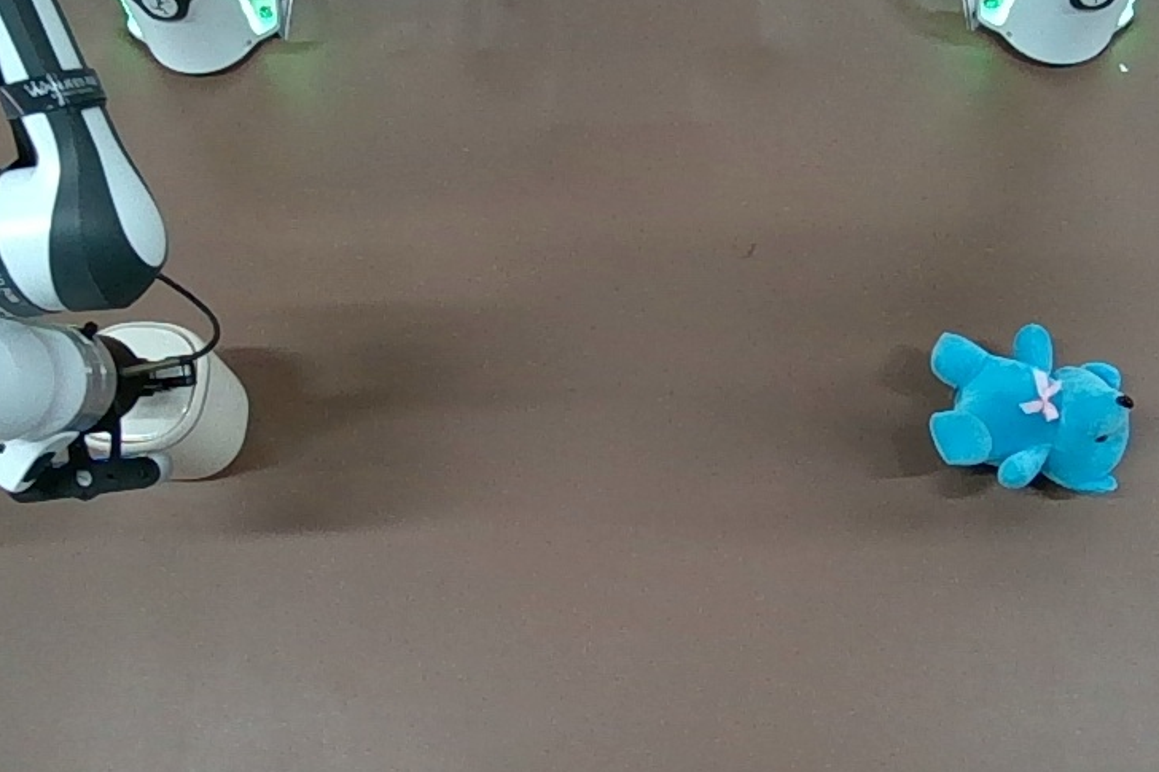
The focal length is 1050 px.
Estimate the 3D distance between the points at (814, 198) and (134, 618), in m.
0.86
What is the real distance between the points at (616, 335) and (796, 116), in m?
0.35
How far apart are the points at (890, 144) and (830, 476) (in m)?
0.42
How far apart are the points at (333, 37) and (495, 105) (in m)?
0.23
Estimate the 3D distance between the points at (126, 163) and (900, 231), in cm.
82.6
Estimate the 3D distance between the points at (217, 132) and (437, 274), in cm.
34.0
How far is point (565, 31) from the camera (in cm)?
130.2
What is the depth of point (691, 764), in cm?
100.5
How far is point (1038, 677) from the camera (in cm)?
102.5
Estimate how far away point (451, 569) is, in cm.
107.7
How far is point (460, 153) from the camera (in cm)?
125.1
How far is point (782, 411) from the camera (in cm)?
112.8
